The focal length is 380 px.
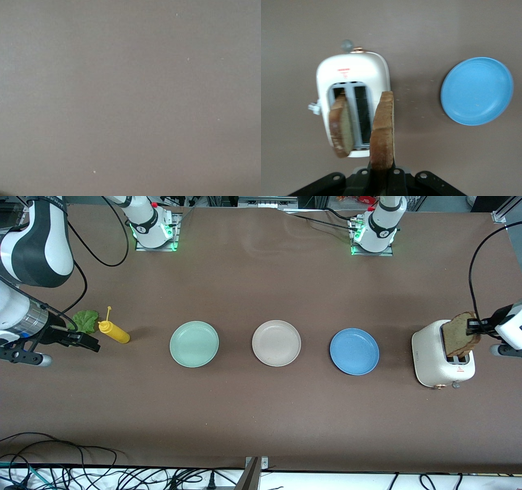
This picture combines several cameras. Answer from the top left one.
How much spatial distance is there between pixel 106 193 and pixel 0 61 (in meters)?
0.210

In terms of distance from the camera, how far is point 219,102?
462 millimetres

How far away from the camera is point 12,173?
476 mm

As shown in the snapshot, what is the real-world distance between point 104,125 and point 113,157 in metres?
0.041

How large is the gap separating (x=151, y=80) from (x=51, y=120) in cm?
13.2

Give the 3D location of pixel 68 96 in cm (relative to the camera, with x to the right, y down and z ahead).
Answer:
(-7.6, -0.1, 47.1)

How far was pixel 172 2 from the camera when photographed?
0.462 meters

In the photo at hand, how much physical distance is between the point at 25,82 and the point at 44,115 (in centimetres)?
4.8

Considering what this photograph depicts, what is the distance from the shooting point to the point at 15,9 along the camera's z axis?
0.472m

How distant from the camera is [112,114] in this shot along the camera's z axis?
0.468m

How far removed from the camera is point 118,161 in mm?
469

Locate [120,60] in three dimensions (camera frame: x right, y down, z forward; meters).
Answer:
(-0.012, -0.045, 0.467)

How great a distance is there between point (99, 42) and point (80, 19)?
1.39 inches

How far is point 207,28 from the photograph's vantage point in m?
0.461

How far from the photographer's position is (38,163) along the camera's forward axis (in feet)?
1.557

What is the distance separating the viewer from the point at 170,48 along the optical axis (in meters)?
0.464

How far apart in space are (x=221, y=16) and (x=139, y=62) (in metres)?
0.111

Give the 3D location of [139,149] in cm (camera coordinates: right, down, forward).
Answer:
(1.1, 6.4, 46.8)
